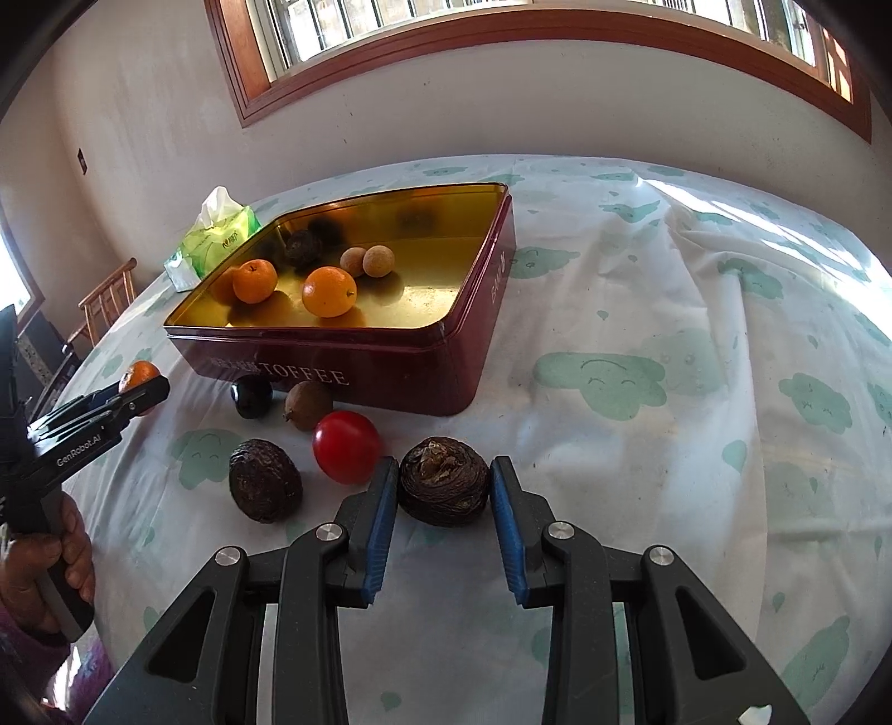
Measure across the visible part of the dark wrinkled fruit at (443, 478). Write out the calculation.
True size ≈ 3.1 cm
Edge pixels: (438, 525), (449, 438)
Size in pixels = √((449 - 438)² + (525 - 438)²) = 88 px
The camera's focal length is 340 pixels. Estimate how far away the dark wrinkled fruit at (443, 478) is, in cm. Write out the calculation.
Distance = focal length × true size / size in pixels = 340 × 3.1 / 88 = 12.0 cm
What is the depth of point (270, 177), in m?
0.768
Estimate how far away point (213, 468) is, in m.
0.162
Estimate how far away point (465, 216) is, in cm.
25.5
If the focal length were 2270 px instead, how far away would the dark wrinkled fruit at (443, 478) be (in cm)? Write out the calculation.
Distance = focal length × true size / size in pixels = 2270 × 3.1 / 88 = 80.0 cm
